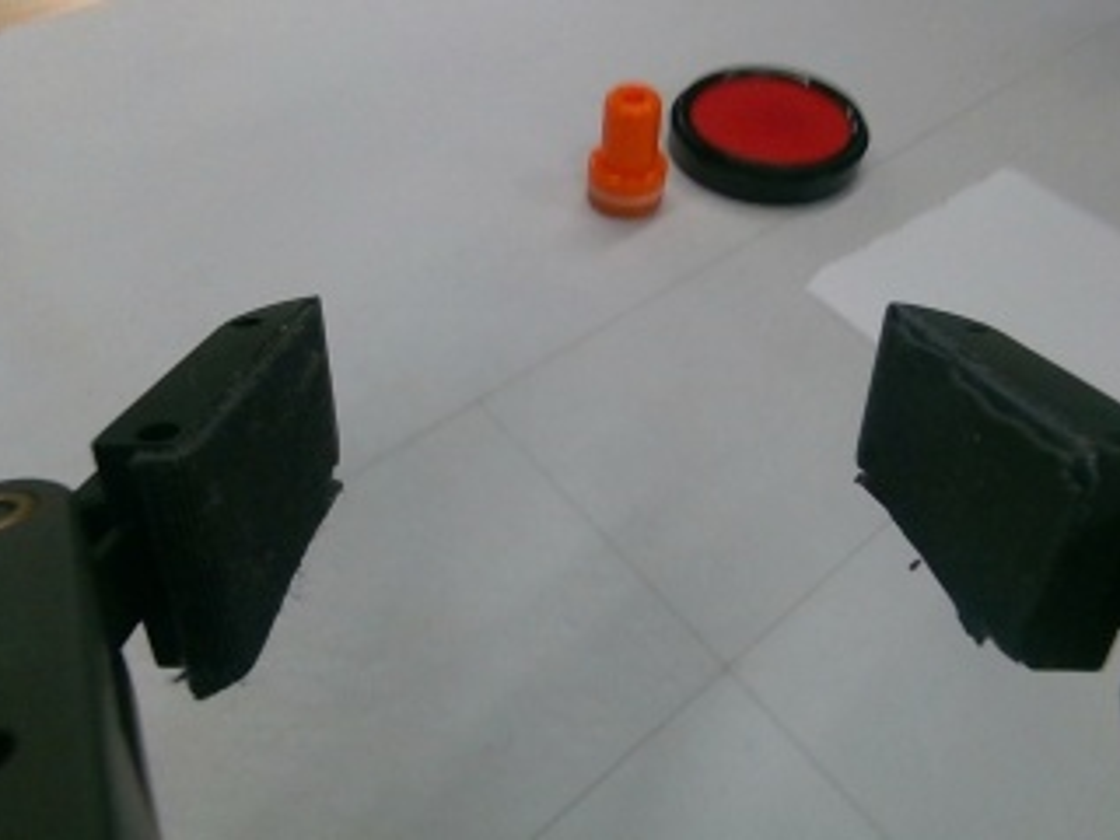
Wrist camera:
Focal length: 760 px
Query: Would a 0.04 metres slot accommodate the small orange stamp-like knob widthwise?
Result: yes
Query: how long the small orange stamp-like knob in real life
Result: 0.039 metres
